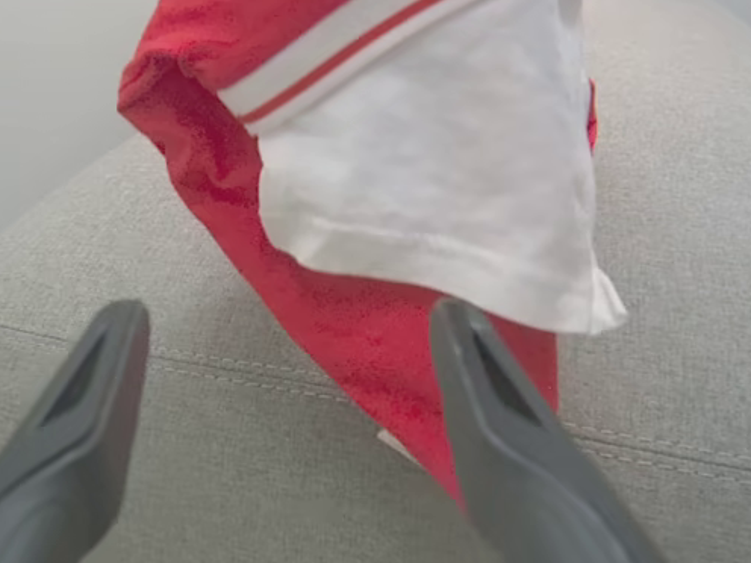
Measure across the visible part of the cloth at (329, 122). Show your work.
Physical size ~ 13.2 cm
Edge pixels: (137, 127), (585, 117)
Apparent size = sqrt((585 - 137)**2 + (127 - 117)**2) = 448 px
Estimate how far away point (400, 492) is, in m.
0.295
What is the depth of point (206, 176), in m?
0.234
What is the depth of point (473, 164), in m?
0.214
